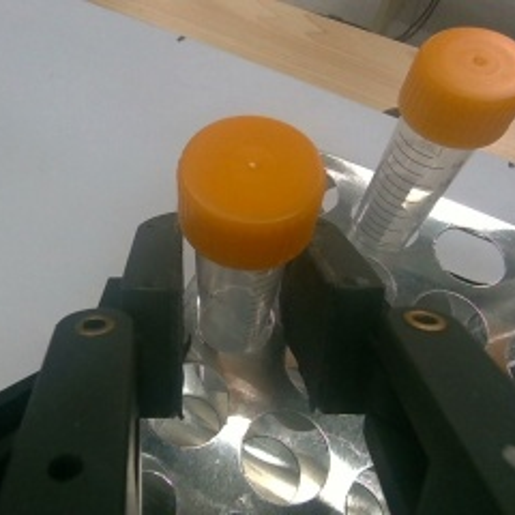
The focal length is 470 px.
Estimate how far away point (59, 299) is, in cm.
19.8
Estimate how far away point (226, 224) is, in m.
0.053
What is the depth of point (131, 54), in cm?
28.3
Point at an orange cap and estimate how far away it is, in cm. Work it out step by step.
Pixel: (252, 174)
Edges: (251, 116), (251, 269)
Size in pixels = 269 - 116 = 153 px
Actual size: about 1.9 cm
Depth = focal length * actual size / size in pixels = 470 * 1.9 / 153 = 5.8 cm
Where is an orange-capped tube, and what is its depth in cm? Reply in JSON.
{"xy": [473, 74], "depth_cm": 8.1}
